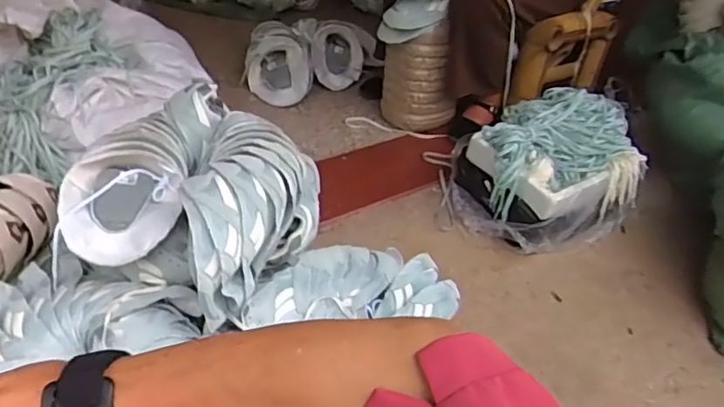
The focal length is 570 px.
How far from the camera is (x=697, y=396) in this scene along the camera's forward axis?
1.036m

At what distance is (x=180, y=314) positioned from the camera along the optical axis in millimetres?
877

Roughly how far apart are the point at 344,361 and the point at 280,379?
3.2 cm

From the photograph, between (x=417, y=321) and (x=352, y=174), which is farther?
(x=352, y=174)

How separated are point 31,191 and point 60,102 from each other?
0.244m

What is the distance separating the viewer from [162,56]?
53.15 inches

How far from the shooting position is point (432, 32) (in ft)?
4.558

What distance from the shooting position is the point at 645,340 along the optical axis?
3.548ft

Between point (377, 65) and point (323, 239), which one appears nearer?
point (323, 239)

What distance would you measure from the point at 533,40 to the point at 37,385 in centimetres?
138.3

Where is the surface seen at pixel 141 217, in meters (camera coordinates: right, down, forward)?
(-0.318, 0.021, 0.819)

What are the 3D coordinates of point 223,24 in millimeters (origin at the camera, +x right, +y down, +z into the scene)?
(-550, -709, 2253)

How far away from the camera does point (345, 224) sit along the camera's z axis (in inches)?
48.32

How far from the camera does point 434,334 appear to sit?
287mm

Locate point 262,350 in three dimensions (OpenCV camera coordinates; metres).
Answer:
(-0.051, 0.074, 0.287)

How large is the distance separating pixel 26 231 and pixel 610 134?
3.850ft

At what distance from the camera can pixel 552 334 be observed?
106.4 cm

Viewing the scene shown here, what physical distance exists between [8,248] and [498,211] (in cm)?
93.5

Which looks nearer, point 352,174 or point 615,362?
point 615,362

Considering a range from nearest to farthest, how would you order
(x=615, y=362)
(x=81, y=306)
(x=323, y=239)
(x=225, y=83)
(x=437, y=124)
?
(x=81, y=306) < (x=615, y=362) < (x=323, y=239) < (x=437, y=124) < (x=225, y=83)

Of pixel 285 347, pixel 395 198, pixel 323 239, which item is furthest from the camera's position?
pixel 395 198

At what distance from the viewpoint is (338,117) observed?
1.590 m

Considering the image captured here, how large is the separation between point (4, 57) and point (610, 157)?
138.7cm
